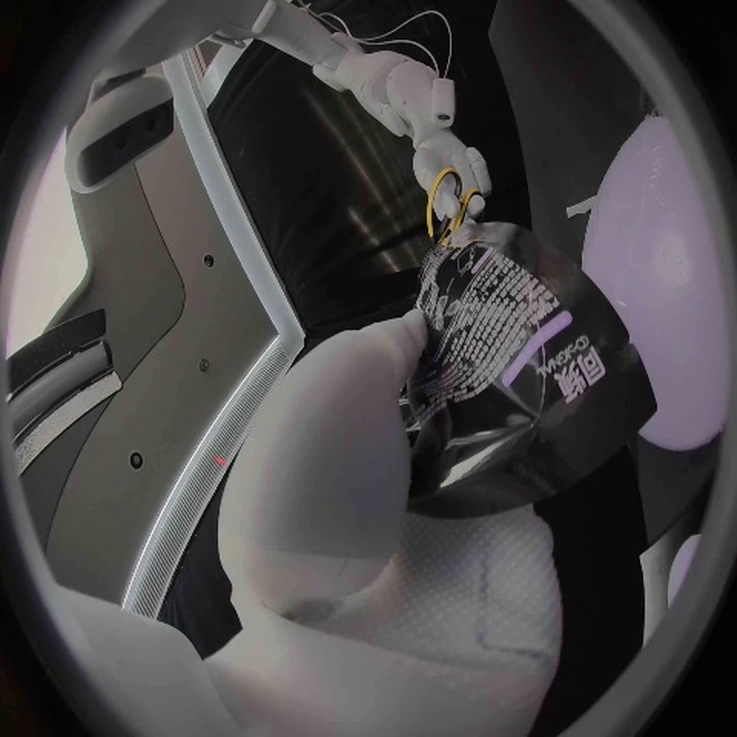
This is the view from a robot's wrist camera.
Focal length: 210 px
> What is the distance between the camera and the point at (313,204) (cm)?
110.0 cm
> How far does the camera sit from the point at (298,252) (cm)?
131.8 cm
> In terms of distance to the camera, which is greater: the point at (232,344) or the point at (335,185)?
the point at (232,344)
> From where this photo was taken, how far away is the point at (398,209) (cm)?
100.5 cm
